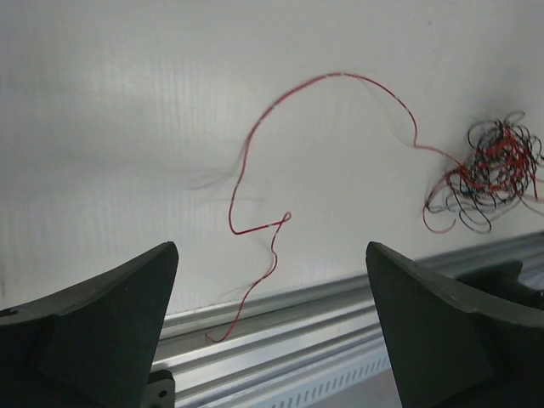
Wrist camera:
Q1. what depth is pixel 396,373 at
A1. 0.11 m

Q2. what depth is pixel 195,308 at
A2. 0.28 m

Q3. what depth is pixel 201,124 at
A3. 0.22 m

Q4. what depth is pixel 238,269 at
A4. 0.28 m

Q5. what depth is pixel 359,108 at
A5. 0.28 m

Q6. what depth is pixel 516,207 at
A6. 0.49 m

